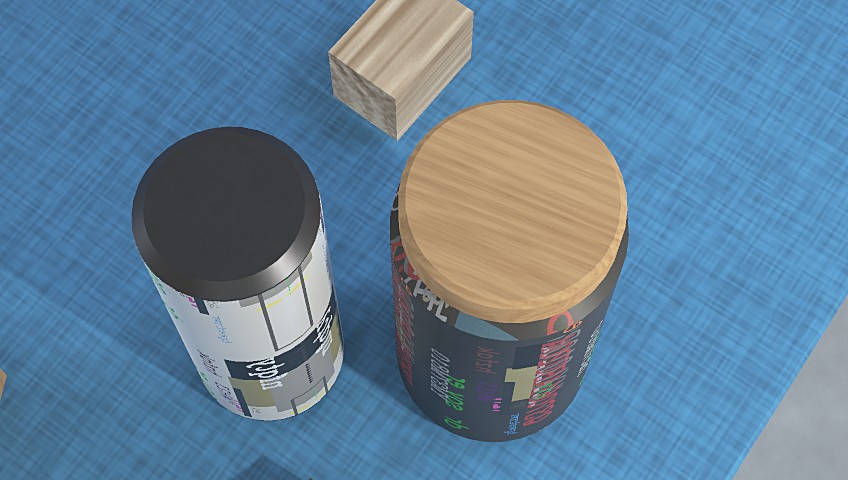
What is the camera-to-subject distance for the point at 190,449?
20.23 inches

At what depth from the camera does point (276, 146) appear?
0.411 metres

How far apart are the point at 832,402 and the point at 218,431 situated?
3.579 ft

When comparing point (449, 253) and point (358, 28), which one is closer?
point (449, 253)

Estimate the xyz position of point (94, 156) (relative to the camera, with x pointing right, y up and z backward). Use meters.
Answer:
(-0.126, 0.032, -0.557)

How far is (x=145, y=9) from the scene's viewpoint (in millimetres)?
581

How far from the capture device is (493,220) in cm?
39.5

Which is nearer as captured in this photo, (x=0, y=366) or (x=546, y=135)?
(x=546, y=135)

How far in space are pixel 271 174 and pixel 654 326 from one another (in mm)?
185

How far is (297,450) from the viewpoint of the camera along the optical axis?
20.22 inches

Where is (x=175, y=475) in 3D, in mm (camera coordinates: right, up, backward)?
(-87, -83, -510)

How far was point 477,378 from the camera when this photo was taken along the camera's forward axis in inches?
17.34

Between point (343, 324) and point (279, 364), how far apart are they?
76 mm

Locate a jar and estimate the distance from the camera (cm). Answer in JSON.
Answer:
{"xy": [504, 265], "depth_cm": 39.0}

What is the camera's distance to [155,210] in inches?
15.85

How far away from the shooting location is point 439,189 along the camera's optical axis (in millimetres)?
399

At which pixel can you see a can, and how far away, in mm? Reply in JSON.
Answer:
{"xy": [243, 268], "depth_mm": 396}
